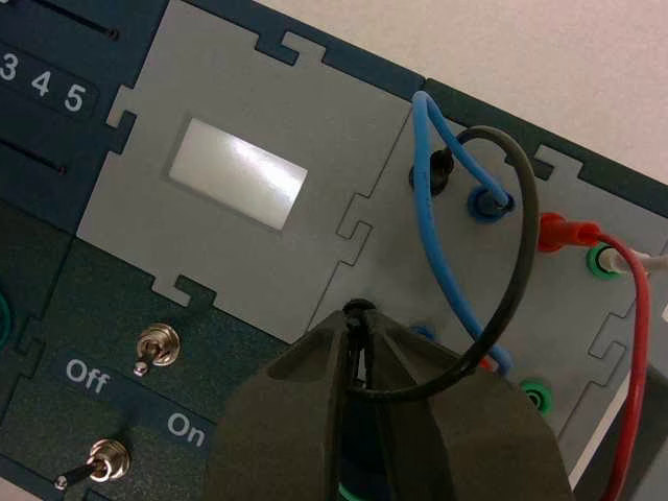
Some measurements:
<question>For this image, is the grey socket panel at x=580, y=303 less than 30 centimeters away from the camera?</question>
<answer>yes</answer>
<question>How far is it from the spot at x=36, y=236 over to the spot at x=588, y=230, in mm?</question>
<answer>Just about 198 millimeters.</answer>
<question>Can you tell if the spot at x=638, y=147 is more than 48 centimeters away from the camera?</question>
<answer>no</answer>
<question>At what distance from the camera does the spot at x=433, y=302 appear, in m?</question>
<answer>0.162 meters, roughly.</answer>
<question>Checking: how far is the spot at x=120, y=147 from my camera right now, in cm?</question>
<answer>17.0 centimeters.</answer>
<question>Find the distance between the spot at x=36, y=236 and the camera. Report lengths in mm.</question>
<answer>That's 176 millimeters.</answer>
